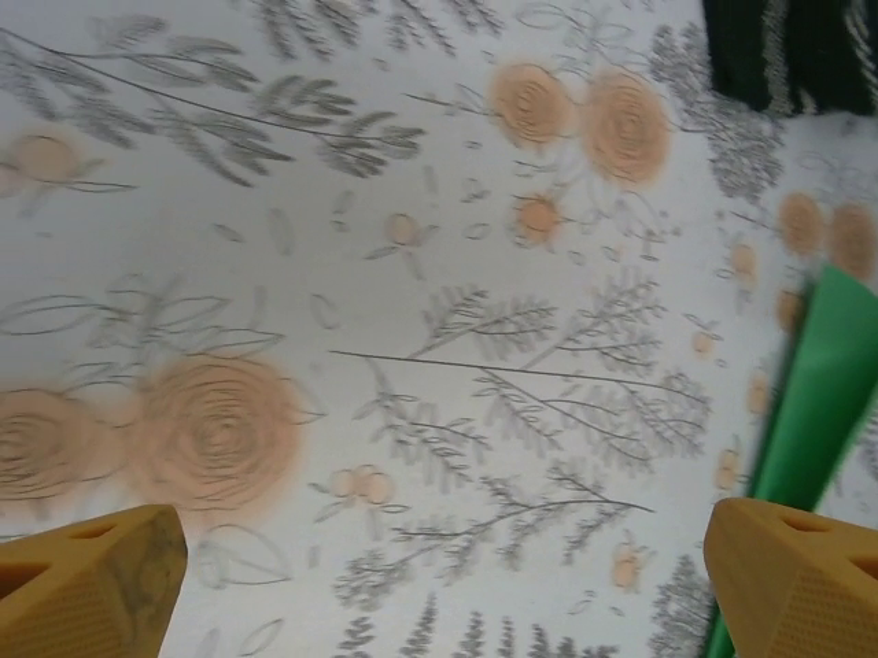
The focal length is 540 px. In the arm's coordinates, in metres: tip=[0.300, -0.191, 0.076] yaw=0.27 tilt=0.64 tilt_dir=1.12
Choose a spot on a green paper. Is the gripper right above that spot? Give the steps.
Green paper: pixel (833, 376)
Going straight down, the gripper lands at: (340, 456)
Error right in the picture ≈ 0.220 m
Error up in the picture ≈ 0.014 m
Picture right, in the arm's axes = (cos(yaw), sin(yaw)) = (cos(0.27), sin(0.27)) = (0.964, 0.267)
Picture up, in the arm's axes = (-sin(yaw), cos(yaw)) = (-0.267, 0.964)
Move = error right × picture right + error up × picture up = 0.220 × (0.964, 0.267) + 0.014 × (-0.267, 0.964) = (0.208, 0.072) m
Target = tip + move = (0.300, -0.191) + (0.208, 0.072) = (0.508, -0.119) m
Distance to move = √(0.208² + 0.072²) = 0.220 m
Lined up (within 0.02 m)? 0.220 ≥ 0.02, so no
